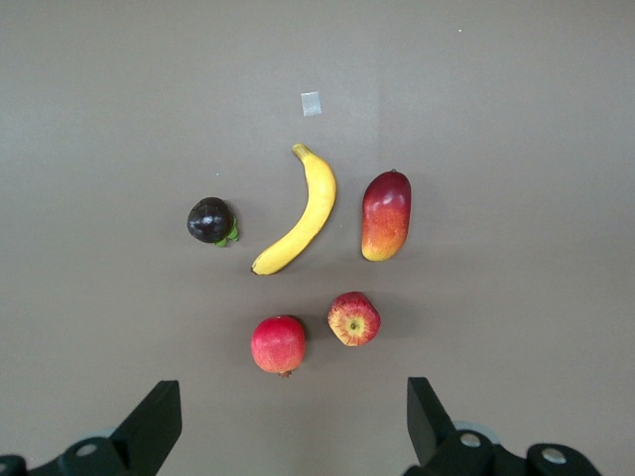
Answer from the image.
Prompt: For moving the evenly red round fruit located at column 279, row 344 to the banana, state the direction in the image: up or down.
Response: Up

Prompt: In camera-relative terms, what left/right, up/down and forward/back movement carries the banana located at column 283, row 252 to the position of the apple located at column 353, row 317?
Response: 3.7 in to the right, then 3.4 in down, then 0.6 in back

Prompt: Is the evenly red round fruit located at column 279, row 344 narrow enough to grasp if the fingers open to 2 in?
Response: No

Prompt: Is the apple too wide for the fingers, given they open to 1 in?
Response: Yes

